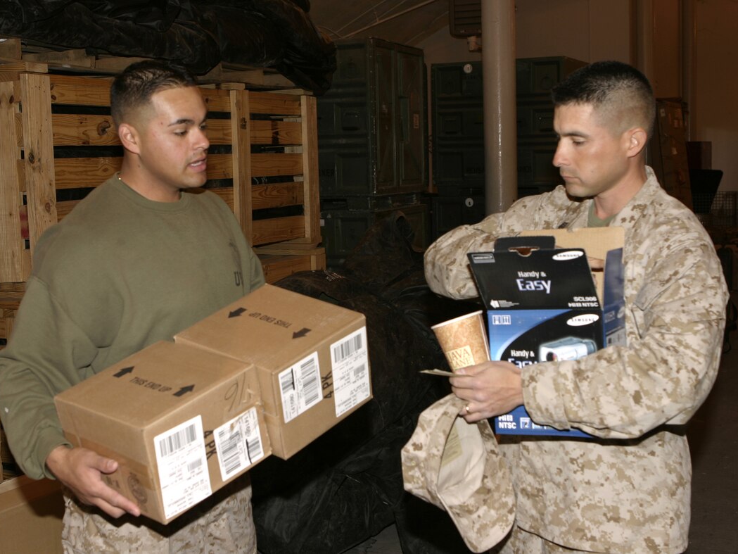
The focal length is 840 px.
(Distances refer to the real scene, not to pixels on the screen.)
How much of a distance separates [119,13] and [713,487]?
161 inches

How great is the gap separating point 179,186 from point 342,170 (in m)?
4.53

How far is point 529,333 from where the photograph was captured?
1.98 meters

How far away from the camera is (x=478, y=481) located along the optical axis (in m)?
2.03

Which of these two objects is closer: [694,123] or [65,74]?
[65,74]

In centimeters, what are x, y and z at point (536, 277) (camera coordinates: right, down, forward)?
(39, 0, 192)

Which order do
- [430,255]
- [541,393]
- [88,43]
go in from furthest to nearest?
[88,43]
[430,255]
[541,393]

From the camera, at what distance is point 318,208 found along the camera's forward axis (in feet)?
17.7

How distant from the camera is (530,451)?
2.29 m

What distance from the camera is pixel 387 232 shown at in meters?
4.32

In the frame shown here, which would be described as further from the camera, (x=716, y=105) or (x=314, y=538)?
(x=716, y=105)

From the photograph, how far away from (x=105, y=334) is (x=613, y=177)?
1.38 meters

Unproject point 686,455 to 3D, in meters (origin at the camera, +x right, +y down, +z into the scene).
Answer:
(0.85, 0.48, 2.24)

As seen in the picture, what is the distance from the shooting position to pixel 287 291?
2210mm

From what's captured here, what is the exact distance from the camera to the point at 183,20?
164 inches

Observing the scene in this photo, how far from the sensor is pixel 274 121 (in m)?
4.99

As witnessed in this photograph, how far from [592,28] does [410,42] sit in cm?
304

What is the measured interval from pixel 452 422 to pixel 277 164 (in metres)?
3.29

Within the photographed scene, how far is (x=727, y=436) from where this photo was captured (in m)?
5.61

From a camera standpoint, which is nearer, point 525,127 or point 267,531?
point 267,531

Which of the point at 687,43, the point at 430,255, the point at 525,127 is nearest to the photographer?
the point at 430,255

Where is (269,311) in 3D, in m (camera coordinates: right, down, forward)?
(-0.25, 0.09, 2.08)

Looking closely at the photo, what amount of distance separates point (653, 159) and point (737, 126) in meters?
5.33
